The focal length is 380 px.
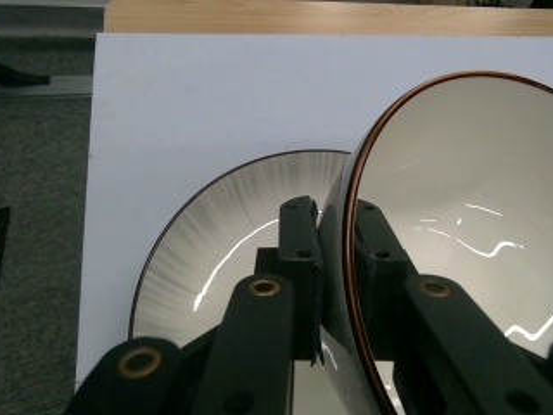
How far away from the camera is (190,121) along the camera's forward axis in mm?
249

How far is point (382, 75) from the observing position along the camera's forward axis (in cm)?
30.6

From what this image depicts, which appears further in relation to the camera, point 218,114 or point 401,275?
point 218,114

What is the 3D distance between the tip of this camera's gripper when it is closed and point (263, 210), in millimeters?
92

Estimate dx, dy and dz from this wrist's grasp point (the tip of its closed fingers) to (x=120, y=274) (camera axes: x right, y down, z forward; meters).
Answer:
(-0.090, 0.025, 0.073)

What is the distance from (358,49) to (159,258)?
0.255 metres

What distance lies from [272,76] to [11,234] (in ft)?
2.838

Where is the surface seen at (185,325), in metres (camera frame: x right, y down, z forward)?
(-0.040, 0.053, 0.168)

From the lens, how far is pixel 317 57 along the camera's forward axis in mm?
307

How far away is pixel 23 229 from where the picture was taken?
89.0 centimetres

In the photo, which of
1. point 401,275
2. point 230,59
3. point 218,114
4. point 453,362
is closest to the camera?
point 453,362

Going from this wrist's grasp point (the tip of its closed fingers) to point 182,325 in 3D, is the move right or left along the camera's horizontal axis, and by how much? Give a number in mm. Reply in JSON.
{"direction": "left", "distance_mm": 55}

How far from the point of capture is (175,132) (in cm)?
24.2

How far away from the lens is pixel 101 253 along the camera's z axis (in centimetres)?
19.1

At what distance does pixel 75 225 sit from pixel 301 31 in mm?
777

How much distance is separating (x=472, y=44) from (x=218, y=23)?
0.244m

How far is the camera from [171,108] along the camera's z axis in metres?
0.253

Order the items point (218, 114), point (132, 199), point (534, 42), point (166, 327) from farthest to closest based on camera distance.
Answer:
point (534, 42)
point (218, 114)
point (132, 199)
point (166, 327)

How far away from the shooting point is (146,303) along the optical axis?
0.154m

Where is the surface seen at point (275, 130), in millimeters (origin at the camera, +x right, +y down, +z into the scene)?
(0, -52, 255)

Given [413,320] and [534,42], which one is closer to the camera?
[413,320]

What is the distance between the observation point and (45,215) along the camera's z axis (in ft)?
3.006

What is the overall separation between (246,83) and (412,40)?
0.568 ft

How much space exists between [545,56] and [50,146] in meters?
1.101

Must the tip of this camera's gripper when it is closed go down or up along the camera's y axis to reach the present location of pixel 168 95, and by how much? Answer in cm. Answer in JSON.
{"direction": "up", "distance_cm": 8.4}

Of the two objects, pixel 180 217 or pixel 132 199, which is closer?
pixel 180 217

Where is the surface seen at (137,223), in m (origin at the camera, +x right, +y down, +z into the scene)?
(-0.074, 0.009, 0.203)
